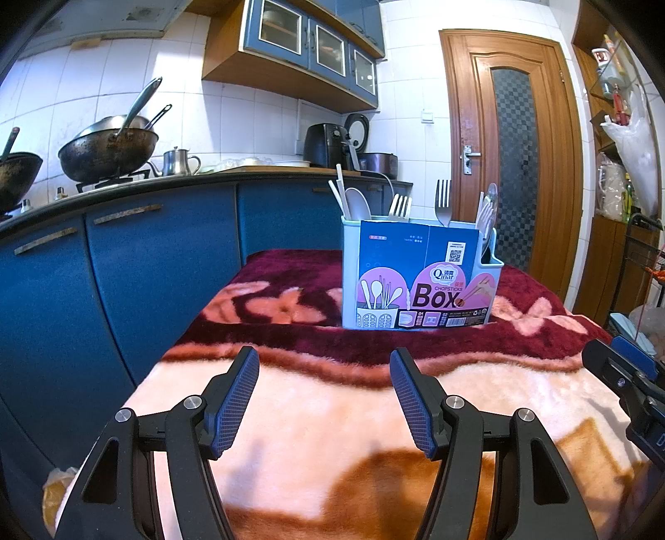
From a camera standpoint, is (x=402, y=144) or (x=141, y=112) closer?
(x=141, y=112)

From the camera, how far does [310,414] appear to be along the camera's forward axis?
16.2 centimetres

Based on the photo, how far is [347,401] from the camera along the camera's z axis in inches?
6.85

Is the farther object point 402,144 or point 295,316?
point 402,144

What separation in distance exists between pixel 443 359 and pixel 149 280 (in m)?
0.55

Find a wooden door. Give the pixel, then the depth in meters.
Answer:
(507,158), 1.066 meters

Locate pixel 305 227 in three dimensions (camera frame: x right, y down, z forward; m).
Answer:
(-0.071, -0.185, 0.828)

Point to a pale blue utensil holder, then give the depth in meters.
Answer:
(420,276), 0.240 meters

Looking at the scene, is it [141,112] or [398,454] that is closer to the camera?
[398,454]

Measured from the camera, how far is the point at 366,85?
1.25 meters

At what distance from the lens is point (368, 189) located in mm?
1109

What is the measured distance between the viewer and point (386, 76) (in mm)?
1290

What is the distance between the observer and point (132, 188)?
1.213 feet

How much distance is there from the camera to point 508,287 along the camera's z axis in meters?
0.36

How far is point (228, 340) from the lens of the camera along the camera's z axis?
9.65 inches

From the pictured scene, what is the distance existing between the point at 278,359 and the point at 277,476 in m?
0.11

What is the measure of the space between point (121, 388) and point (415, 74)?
2.07 metres

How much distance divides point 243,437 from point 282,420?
0.099 ft

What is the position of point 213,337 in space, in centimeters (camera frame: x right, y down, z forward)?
(-12.0, 5.6, 25.0)
